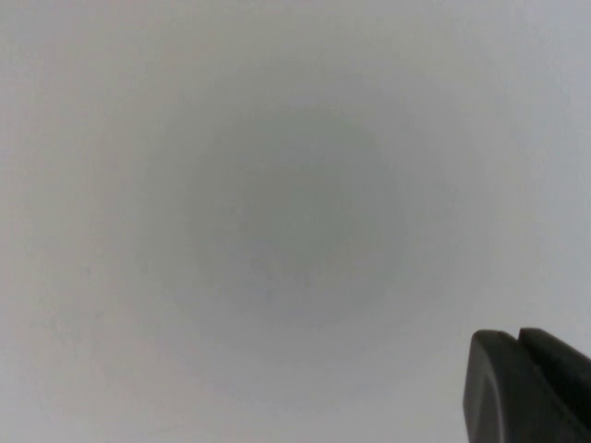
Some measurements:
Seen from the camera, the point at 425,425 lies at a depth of 20.8 inches.
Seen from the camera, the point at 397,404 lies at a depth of 20.6 inches.
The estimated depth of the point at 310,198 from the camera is 19.4 inches.
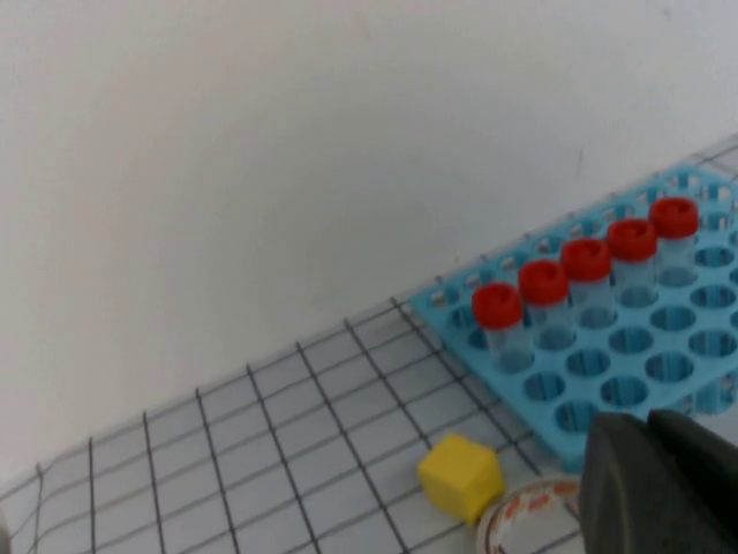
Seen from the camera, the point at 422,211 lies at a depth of 25.5 inches.
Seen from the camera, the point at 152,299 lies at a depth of 23.6 inches.
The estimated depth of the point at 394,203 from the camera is 25.0 inches.
